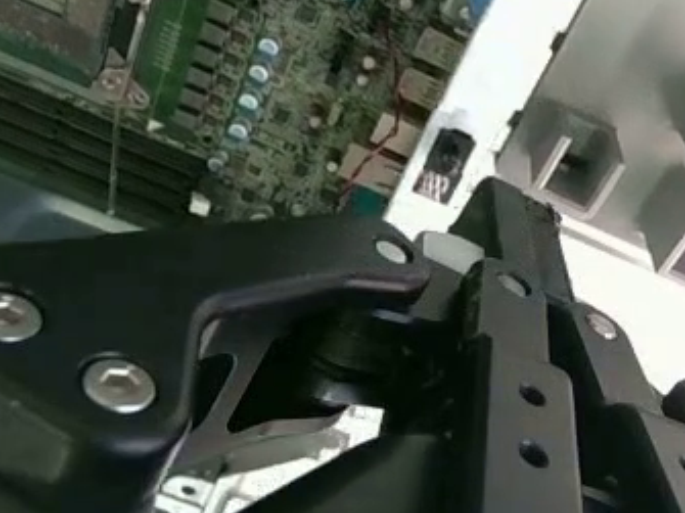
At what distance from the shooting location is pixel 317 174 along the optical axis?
1.226ft

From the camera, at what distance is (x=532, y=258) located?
13.6 centimetres

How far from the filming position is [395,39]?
1.095ft

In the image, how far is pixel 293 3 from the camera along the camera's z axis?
1.100ft

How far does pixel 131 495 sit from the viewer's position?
2.86 inches

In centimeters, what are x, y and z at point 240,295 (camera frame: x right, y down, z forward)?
(-1.1, 0.4, 9.2)

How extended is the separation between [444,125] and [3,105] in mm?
256

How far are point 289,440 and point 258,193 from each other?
282 mm

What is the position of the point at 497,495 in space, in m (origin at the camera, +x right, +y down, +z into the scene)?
(0.014, 0.022, 0.073)

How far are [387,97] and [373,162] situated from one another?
3.0cm

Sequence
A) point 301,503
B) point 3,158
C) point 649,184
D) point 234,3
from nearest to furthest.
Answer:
point 301,503, point 234,3, point 649,184, point 3,158

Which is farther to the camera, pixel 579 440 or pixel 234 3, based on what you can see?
pixel 234 3

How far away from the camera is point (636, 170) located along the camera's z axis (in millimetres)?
361

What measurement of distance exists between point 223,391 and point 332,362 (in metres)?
0.016

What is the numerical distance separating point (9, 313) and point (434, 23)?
0.266 meters

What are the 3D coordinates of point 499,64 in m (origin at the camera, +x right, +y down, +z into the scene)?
(0.036, -0.044, 0.182)

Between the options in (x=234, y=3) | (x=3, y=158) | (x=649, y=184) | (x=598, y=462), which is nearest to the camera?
(x=598, y=462)

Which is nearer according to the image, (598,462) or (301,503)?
(301,503)

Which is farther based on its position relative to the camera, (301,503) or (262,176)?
(262,176)

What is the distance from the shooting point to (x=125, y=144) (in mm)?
379

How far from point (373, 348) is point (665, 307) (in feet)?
1.106

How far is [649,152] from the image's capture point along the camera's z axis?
35.5 centimetres

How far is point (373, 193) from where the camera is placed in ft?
1.192
